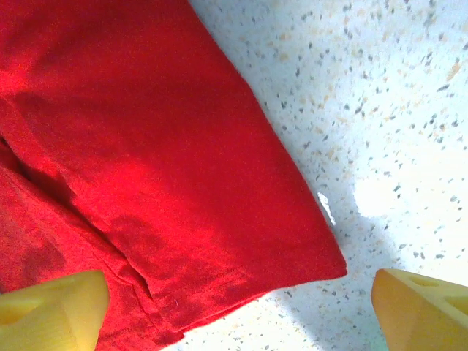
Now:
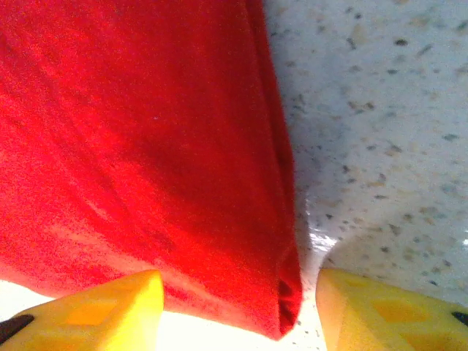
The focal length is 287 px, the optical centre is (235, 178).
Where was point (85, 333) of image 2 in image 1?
on the gripper
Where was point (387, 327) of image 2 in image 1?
on the gripper
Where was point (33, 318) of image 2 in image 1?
on the gripper
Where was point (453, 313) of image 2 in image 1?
on the gripper
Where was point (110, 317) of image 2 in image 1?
on the gripper
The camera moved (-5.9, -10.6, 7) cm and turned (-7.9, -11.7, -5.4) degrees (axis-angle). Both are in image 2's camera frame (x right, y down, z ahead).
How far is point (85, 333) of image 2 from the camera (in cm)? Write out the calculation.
Match in image 1: it moves with the camera, so can't triangulate
Depth by eye ≈ 5.8 cm
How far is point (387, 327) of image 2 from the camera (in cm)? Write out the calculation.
Match in image 1: it moves with the camera, so can't triangulate
Depth by eye ≈ 5.8 cm
